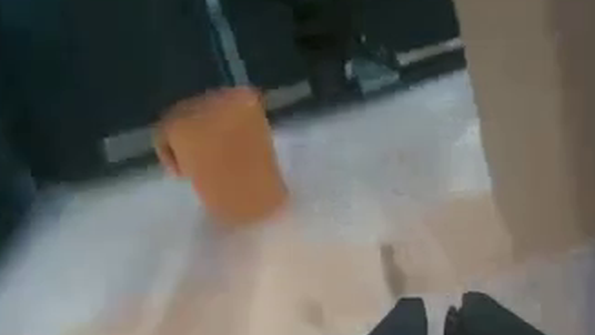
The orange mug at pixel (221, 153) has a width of 0.091 metres.
